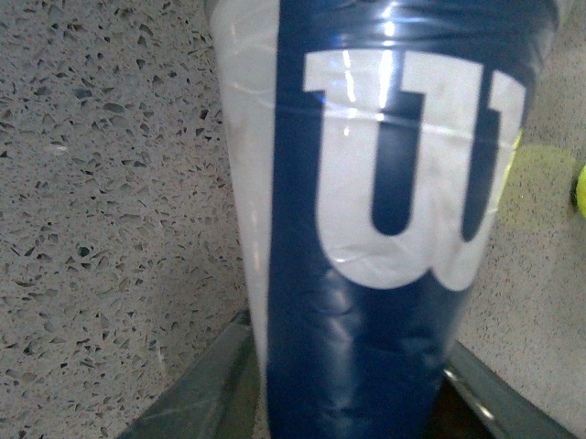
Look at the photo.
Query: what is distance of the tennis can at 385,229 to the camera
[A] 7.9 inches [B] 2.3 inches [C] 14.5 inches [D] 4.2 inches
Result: [B]
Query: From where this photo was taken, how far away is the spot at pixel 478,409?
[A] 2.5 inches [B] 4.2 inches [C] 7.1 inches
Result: [A]
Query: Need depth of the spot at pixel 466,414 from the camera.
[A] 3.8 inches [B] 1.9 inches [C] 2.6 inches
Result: [C]
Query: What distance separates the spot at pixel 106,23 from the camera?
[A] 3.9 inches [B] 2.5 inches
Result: [A]
